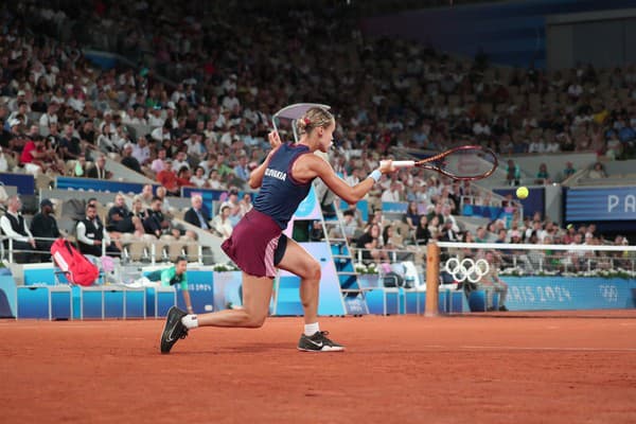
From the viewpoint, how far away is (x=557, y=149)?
36.3 metres

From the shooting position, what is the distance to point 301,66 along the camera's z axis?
36406 mm

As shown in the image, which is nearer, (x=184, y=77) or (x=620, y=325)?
(x=620, y=325)

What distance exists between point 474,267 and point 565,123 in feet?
50.8

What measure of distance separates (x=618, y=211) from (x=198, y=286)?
18.5 metres

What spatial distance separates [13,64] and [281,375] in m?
18.5

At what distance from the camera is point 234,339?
36.3 ft

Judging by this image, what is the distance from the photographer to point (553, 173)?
1412 inches

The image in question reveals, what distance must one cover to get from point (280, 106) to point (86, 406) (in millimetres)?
26808

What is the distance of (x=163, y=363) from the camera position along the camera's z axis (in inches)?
305

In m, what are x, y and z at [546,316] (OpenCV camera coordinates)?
(4.42, 2.02, 20.69)

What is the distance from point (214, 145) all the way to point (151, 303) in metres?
7.82

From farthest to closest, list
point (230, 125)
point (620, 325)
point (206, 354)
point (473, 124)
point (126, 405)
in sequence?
point (473, 124) → point (230, 125) → point (620, 325) → point (206, 354) → point (126, 405)

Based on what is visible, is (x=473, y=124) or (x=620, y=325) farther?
(x=473, y=124)

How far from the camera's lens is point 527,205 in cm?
3469

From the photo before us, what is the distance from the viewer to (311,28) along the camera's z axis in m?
40.5

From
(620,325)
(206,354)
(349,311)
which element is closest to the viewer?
(206,354)

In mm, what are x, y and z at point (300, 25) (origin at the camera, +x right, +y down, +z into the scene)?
(-655, -6962, 40031)

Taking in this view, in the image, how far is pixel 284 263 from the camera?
895cm

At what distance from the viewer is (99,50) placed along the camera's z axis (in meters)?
29.2

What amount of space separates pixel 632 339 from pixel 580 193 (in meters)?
23.1

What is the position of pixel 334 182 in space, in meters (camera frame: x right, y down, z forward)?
(0.13, -0.24, 8.67)

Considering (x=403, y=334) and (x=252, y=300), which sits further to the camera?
(x=403, y=334)
